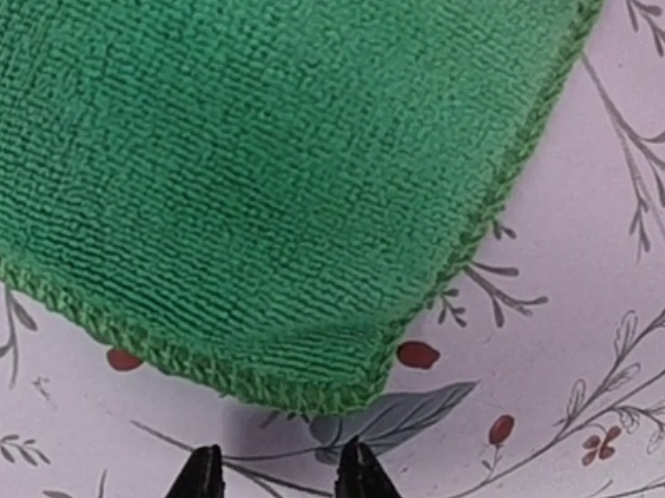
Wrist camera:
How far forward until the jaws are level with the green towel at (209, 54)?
1.1 centimeters
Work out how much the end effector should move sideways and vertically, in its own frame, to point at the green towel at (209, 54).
left by 1.0 centimeters, up by 7.0 centimeters
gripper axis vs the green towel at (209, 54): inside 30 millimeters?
no
